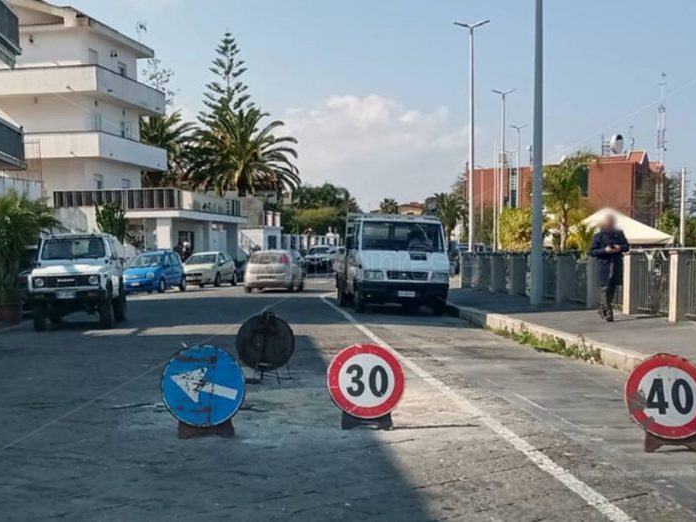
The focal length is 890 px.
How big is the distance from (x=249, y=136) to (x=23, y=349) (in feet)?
173

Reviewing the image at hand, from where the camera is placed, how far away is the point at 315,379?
11.6 m

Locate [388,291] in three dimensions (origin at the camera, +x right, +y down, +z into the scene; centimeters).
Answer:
(101, 76, 2199)

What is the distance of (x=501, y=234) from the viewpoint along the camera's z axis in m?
45.7

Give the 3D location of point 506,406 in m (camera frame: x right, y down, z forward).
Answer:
(1.73, 1.59, 9.66)

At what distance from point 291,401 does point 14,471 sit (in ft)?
11.7

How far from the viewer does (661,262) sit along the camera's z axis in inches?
708

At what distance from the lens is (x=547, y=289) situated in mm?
25334

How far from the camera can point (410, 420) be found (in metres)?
8.85

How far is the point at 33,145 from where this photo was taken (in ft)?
162

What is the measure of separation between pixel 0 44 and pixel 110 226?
1758cm

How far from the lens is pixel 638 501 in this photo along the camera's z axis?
6028 millimetres

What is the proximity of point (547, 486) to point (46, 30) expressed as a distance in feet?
163

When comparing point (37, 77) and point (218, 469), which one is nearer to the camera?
point (218, 469)

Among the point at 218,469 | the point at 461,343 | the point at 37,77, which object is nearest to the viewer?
the point at 218,469

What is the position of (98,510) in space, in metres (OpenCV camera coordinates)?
(-1.66, 1.66, 5.93)

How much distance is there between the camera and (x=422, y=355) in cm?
1435

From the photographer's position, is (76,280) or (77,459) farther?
(76,280)

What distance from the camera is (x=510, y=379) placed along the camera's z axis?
11.8 metres

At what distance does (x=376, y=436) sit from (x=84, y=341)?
10.5m

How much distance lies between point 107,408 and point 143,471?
285 cm

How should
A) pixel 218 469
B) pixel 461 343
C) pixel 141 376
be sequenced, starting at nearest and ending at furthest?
pixel 218 469 < pixel 141 376 < pixel 461 343

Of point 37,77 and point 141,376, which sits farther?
point 37,77
